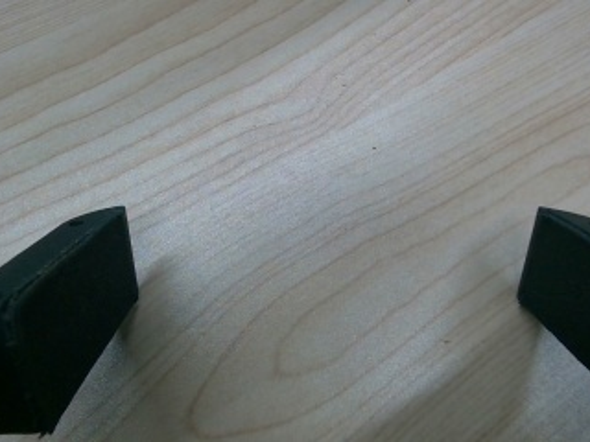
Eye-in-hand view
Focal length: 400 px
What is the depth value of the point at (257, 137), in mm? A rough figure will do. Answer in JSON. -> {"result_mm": 60}
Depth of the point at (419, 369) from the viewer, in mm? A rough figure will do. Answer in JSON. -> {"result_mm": 48}
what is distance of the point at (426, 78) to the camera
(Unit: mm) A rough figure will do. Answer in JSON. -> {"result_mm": 66}
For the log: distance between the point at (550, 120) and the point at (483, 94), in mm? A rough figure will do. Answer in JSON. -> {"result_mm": 11}
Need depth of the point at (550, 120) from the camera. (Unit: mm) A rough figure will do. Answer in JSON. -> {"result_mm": 63}
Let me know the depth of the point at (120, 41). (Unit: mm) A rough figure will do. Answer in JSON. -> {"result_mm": 68}
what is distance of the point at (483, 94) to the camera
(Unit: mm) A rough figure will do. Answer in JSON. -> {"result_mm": 64}
